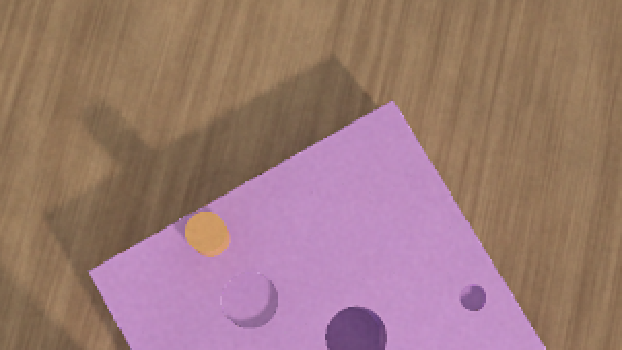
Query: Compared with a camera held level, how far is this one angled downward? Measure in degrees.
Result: About 78°
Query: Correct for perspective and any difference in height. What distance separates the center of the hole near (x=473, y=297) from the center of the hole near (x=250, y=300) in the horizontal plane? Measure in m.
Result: About 0.12 metres
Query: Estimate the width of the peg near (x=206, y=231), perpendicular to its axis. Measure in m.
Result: About 0.02 metres
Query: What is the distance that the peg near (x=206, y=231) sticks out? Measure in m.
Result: About 0.03 metres
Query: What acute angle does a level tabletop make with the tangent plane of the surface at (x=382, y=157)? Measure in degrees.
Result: About 0°
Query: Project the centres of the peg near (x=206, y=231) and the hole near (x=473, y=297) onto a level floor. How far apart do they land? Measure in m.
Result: About 0.14 metres
